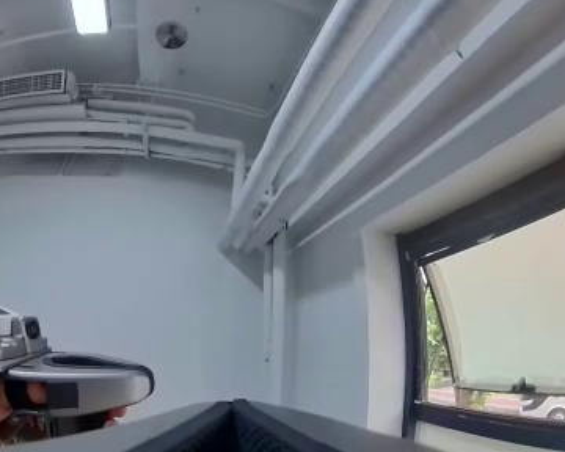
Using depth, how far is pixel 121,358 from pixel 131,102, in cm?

218.5

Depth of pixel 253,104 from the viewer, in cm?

235.4

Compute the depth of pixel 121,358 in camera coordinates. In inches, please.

54.2

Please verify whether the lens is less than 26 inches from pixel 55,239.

No

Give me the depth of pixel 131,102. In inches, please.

70.0

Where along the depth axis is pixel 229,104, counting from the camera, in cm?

208.7

